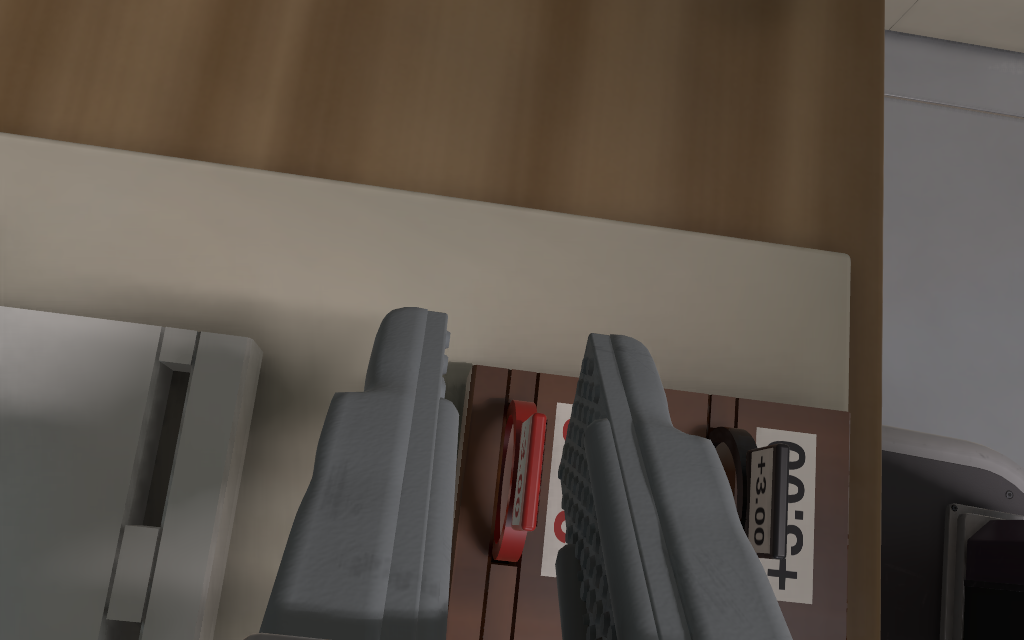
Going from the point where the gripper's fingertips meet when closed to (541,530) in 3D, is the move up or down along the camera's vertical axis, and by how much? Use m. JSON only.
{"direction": "down", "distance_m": 0.038}

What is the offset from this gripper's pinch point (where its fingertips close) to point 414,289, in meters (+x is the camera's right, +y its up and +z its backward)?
(-0.026, 0.021, -0.096)

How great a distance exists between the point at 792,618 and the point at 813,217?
12.2 centimetres

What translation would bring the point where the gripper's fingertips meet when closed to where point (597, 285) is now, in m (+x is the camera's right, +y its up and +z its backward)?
(0.025, 0.022, -0.102)

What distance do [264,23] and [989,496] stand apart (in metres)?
0.85

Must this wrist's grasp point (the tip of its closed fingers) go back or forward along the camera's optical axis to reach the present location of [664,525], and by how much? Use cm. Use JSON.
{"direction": "back", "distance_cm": 5.0}

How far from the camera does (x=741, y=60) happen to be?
287 mm

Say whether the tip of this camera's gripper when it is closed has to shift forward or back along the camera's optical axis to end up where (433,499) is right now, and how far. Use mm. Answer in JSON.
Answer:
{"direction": "back", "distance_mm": 52}

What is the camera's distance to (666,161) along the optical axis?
0.28m

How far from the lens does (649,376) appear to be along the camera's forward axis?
136 millimetres

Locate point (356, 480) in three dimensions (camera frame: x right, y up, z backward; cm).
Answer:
(-1.8, -1.8, -10.1)

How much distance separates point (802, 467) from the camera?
0.23 meters

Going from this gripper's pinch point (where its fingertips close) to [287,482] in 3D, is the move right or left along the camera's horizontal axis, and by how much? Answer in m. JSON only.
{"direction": "left", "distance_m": 0.057}

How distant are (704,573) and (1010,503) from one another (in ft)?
3.00

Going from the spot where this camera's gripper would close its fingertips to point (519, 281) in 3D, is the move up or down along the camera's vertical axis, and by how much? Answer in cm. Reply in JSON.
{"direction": "up", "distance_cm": 2.3}

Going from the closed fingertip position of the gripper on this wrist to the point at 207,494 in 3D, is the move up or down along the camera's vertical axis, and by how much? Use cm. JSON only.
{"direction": "down", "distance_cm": 2.9}

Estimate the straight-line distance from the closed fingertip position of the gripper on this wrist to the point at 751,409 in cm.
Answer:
10.0

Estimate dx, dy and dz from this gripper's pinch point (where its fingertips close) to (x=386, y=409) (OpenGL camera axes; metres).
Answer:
(-0.015, 0.001, 0.039)

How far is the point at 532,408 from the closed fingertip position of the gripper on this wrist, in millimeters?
59

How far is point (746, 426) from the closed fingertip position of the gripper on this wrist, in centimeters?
9.9
